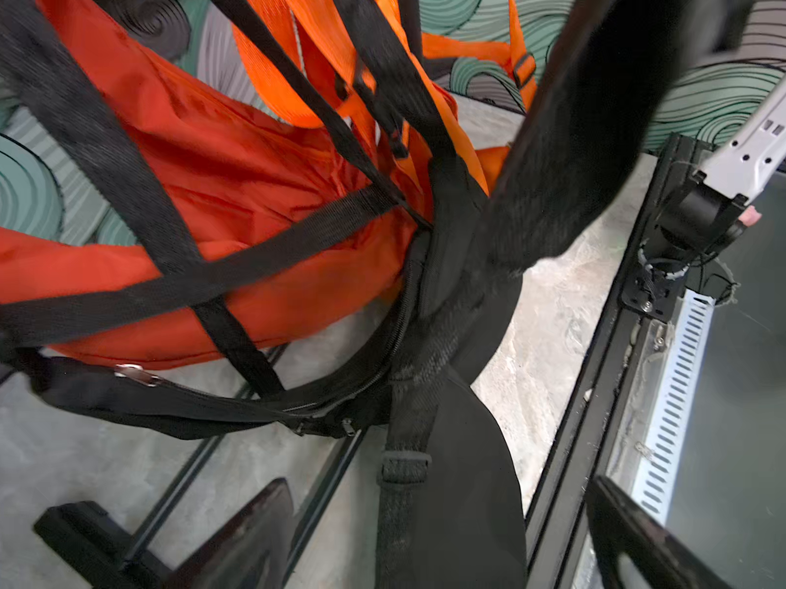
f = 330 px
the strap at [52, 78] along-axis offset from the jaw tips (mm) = 98
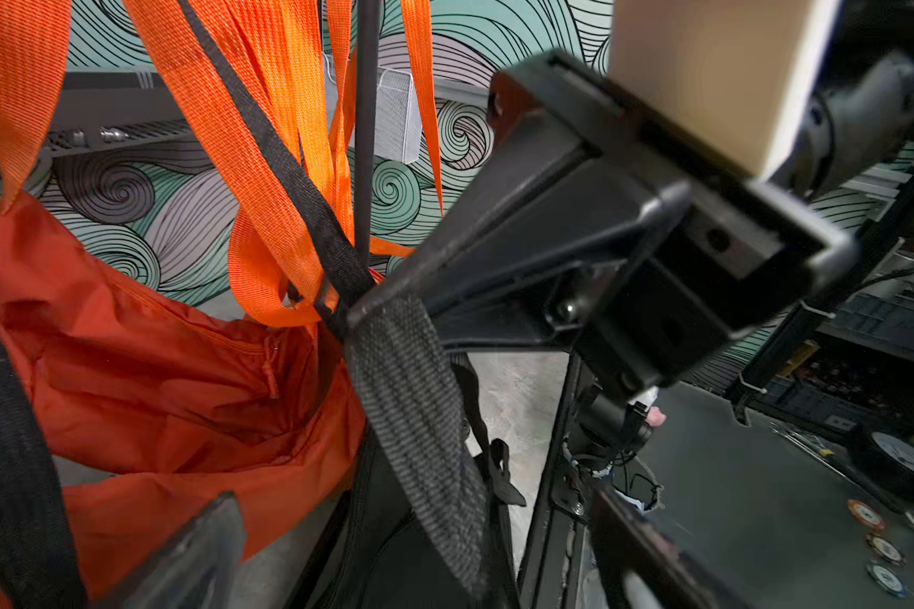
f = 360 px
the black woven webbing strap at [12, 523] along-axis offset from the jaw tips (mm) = 24
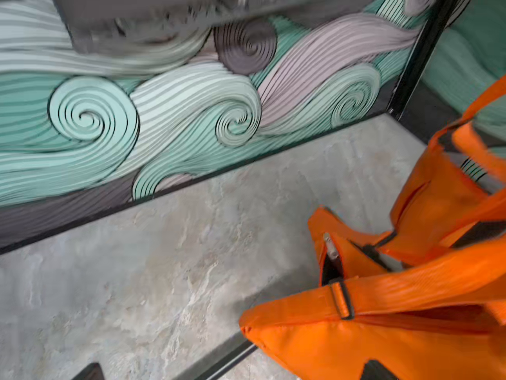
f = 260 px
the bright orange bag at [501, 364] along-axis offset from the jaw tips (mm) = 34
